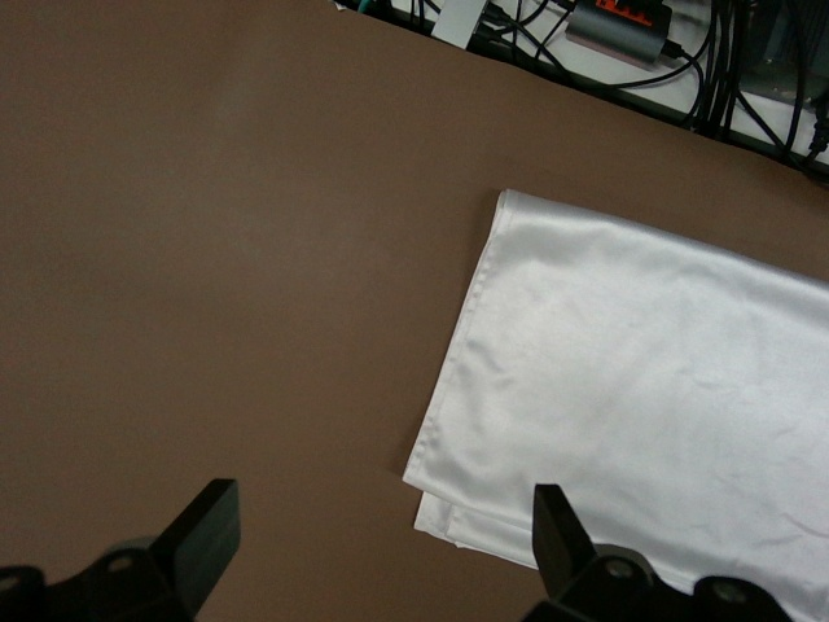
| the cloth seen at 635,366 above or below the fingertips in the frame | above |
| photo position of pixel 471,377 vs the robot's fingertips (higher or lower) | higher |
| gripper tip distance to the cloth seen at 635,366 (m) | 0.406 |
